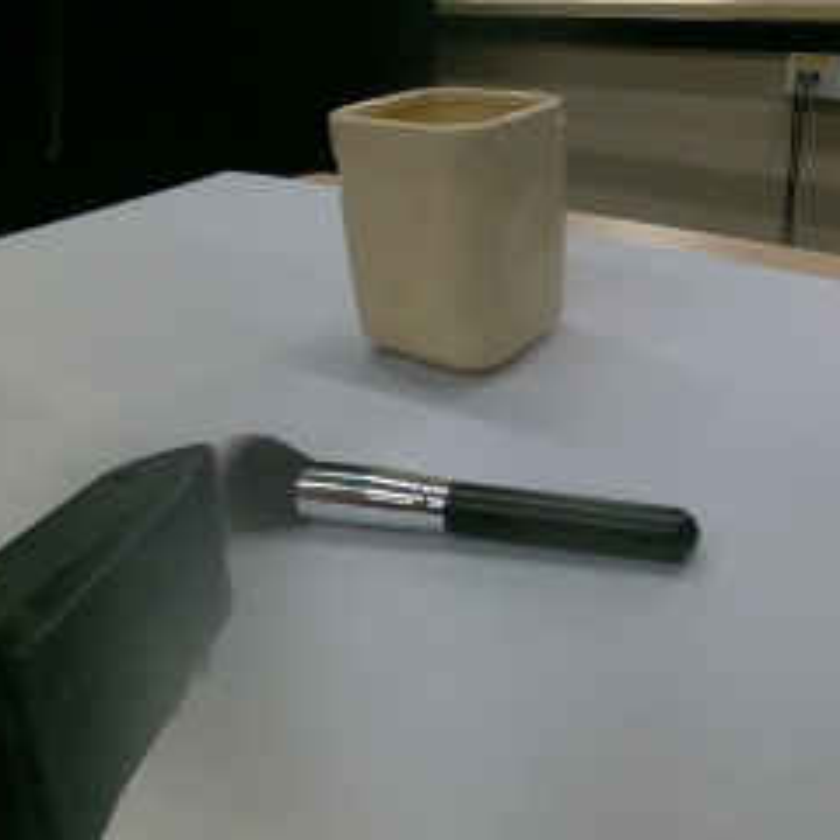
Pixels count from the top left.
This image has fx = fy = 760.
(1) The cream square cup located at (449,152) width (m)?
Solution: 0.095
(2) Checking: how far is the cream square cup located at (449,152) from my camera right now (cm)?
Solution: 29.0
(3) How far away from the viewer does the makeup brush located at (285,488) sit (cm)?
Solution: 25.5
